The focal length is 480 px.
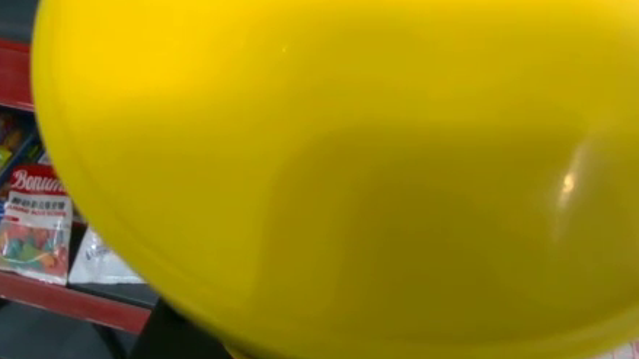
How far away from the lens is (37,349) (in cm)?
93.1

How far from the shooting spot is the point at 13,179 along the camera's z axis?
2.188 feet

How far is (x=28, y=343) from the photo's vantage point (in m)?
0.937

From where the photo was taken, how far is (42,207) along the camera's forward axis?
63.7cm

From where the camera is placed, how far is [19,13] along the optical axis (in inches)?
11.16

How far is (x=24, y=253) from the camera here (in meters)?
0.620

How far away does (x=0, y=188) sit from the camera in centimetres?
67.3

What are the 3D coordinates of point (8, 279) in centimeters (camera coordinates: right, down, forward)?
(-42.5, 13.7, 61.8)

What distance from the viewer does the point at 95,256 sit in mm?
623

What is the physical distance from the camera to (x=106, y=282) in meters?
0.613
